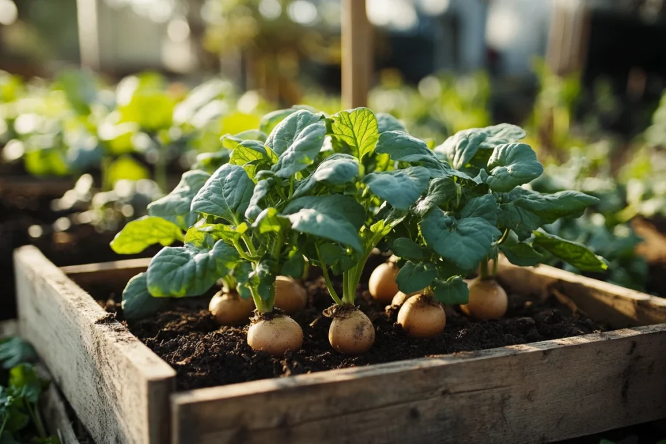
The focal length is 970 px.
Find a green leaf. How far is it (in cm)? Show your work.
Position in the image: (538, 208)
Endpoints: (497, 215), (598, 200)
Span in the image = sqrt((598 - 497)^2 + (215 - 200)^2) = 102 px
Real span ≈ 12.3 cm
Depth = focal length * real span / span in the image = 970 * 12.3 / 102 = 117.0 cm
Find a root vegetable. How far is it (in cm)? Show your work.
Position in the image: (275, 335)
Endpoints: (248, 335), (302, 335)
Span in the image = 302 - 248 = 54 px
Real span ≈ 6.2 cm
Depth = focal length * real span / span in the image = 970 * 6.2 / 54 = 111.4 cm
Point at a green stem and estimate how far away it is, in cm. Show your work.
Position in the image: (328, 279)
Endpoints: (315, 246), (339, 305)
Span in the image = sqrt((339 - 315)^2 + (305 - 246)^2) = 64 px
Real span ≈ 7.5 cm
Depth = focal length * real span / span in the image = 970 * 7.5 / 64 = 113.7 cm
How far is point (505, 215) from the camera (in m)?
1.16
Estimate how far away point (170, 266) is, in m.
1.06
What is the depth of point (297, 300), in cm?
127.6
